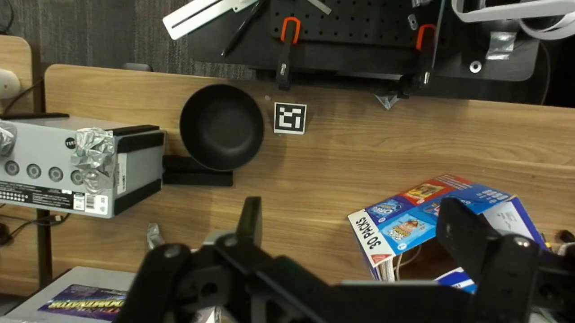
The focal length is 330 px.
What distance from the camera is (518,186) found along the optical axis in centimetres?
70.1

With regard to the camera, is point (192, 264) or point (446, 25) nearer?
point (192, 264)

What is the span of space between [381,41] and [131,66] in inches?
21.03

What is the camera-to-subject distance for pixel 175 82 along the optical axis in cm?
70.4

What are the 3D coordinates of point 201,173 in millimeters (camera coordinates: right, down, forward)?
(-192, 23, 734)

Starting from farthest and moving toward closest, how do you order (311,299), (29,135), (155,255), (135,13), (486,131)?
(135,13)
(486,131)
(29,135)
(155,255)
(311,299)

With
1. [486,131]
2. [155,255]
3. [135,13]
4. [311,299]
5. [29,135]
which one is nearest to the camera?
[311,299]

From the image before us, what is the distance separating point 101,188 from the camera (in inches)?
20.74

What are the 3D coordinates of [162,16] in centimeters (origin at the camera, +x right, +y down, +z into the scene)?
(-51.0, -60.0, 134.2)

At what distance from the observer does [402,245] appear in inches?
20.37

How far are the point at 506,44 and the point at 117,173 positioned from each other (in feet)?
2.225

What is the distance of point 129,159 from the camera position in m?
0.568

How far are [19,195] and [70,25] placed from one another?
1.131 m

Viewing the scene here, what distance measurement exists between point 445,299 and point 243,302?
0.203 feet

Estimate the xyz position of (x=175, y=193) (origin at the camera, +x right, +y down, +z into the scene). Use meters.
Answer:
(-0.258, 0.069, 0.757)

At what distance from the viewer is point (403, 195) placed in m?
0.696

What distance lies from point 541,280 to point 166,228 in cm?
76.6

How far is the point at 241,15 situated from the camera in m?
0.566

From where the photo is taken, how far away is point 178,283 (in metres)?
0.096

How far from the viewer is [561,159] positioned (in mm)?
684

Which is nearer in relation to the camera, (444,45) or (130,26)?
(444,45)

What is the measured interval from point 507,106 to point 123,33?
1389 millimetres

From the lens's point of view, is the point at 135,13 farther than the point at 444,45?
Yes
